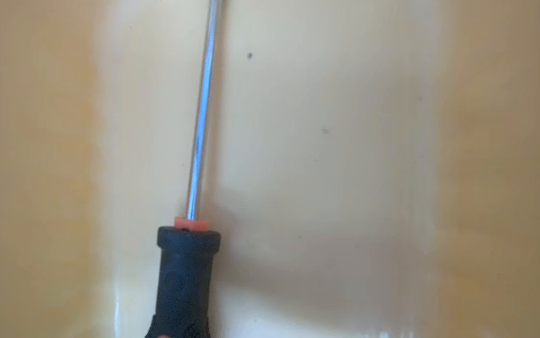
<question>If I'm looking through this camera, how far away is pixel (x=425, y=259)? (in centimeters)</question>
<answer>12.9 cm</answer>
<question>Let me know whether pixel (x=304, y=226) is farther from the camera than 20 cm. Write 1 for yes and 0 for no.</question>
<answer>0</answer>
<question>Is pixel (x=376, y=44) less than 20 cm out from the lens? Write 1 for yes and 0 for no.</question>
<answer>1</answer>
